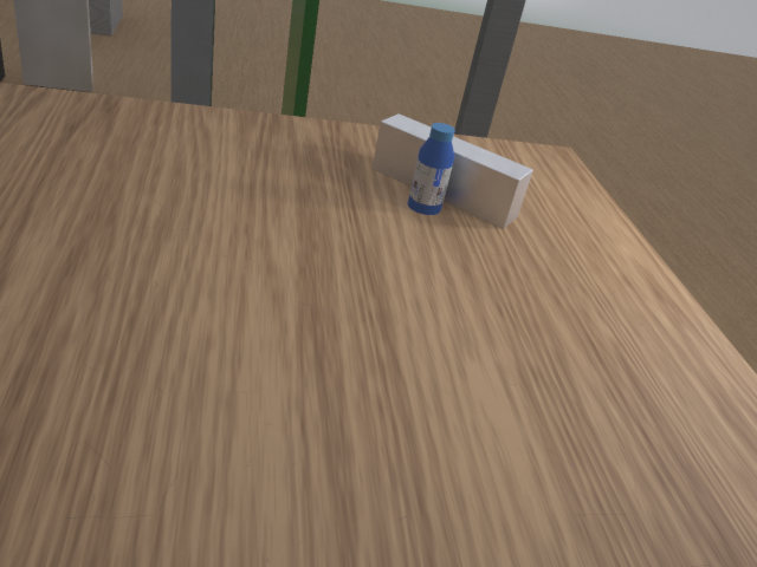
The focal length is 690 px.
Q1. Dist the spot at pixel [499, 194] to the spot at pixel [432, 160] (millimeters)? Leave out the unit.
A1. 103

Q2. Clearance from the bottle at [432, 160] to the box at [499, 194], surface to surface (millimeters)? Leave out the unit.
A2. 11

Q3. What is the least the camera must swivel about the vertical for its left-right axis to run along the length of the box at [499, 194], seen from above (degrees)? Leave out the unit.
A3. 34

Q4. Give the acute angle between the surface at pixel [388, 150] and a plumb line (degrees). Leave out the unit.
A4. 0

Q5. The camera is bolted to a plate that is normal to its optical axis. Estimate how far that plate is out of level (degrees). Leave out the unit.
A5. 56

